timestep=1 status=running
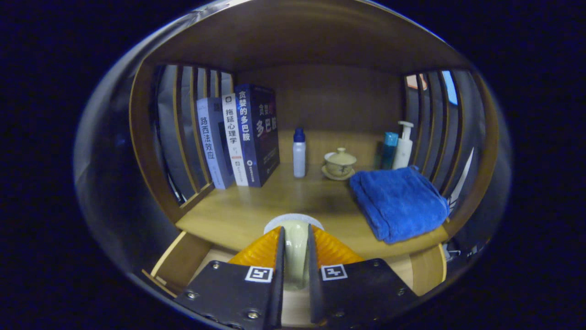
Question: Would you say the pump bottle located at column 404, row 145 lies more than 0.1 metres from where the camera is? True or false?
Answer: true

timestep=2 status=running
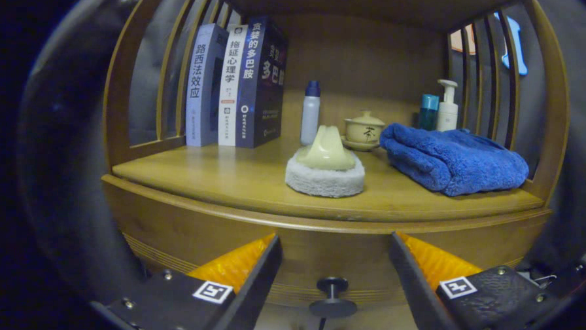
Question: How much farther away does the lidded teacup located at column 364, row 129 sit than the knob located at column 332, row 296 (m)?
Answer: 0.22 metres

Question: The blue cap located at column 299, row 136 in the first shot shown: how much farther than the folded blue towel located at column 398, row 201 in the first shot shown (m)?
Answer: 0.16 metres

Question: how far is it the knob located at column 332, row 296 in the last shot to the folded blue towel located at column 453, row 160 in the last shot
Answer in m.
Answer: 0.18 metres

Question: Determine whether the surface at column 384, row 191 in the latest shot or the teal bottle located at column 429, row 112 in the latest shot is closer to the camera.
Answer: the surface at column 384, row 191 in the latest shot

